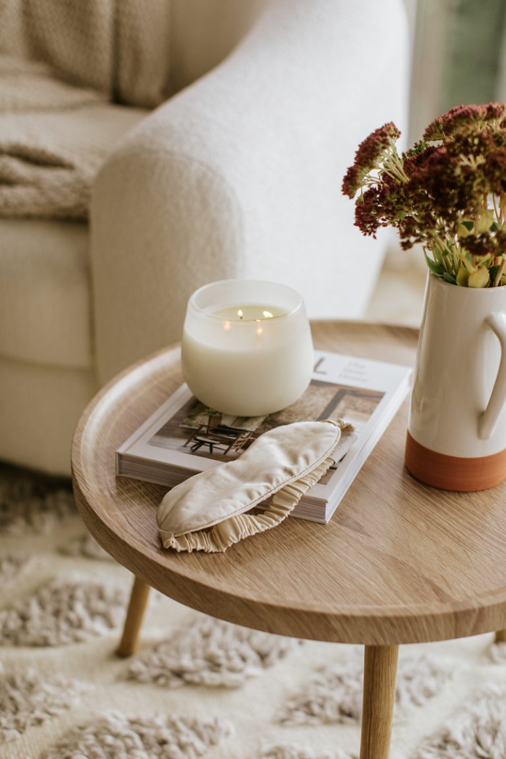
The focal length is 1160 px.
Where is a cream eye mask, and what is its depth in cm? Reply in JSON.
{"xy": [247, 488], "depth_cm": 91.6}
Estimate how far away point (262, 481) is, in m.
0.922
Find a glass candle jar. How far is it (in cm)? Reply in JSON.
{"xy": [246, 346], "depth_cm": 100.5}
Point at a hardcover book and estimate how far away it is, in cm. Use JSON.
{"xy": [228, 435], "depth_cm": 101.9}
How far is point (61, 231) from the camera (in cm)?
147.3
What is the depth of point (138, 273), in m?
1.290
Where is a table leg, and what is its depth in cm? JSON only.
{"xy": [134, 618], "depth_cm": 125.6}
